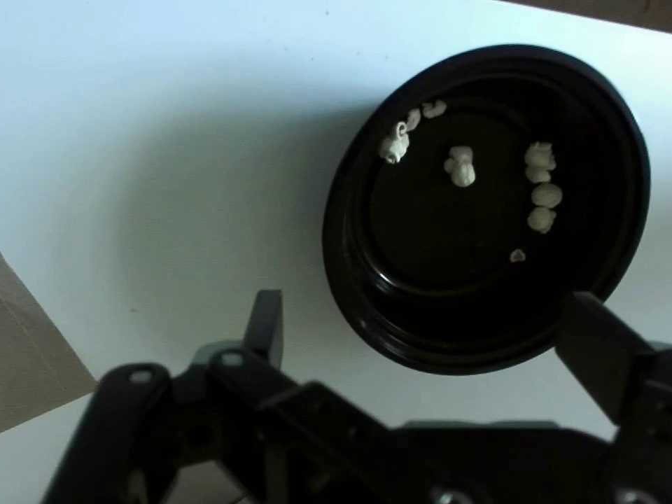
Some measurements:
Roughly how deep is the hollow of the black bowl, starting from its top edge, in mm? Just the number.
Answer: 51
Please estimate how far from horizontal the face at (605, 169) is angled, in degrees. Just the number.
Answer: 73
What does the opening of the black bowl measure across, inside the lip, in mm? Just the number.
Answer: 165
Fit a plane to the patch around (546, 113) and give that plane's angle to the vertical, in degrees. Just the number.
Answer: 24
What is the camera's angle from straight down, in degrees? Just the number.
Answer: 24
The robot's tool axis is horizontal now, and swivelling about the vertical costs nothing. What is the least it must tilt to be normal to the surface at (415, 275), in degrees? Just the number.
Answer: 89
